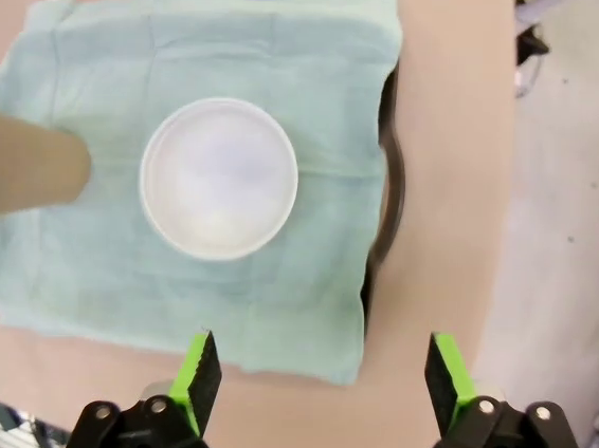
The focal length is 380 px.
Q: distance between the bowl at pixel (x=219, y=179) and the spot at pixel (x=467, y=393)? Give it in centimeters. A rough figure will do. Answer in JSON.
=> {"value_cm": 25}
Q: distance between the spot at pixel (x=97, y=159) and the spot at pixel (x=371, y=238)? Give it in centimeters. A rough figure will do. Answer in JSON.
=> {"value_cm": 25}
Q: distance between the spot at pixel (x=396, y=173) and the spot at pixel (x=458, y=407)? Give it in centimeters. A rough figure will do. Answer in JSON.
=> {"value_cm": 21}
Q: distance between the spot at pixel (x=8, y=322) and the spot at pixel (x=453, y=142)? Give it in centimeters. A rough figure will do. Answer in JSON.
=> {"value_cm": 50}
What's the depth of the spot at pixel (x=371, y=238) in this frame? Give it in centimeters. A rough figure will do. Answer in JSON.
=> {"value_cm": 30}
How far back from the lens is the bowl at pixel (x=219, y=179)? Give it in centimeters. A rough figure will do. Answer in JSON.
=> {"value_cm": 31}
